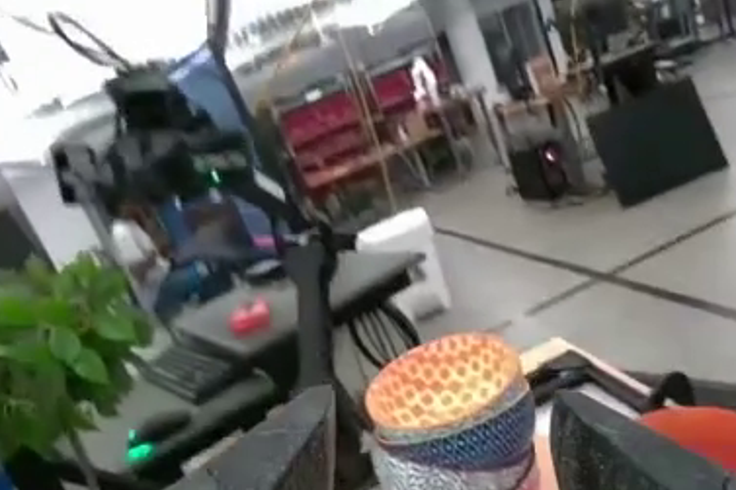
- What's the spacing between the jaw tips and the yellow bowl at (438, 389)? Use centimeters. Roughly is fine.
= 40
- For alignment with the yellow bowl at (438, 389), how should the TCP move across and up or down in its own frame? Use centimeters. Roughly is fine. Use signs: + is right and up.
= 2, -18
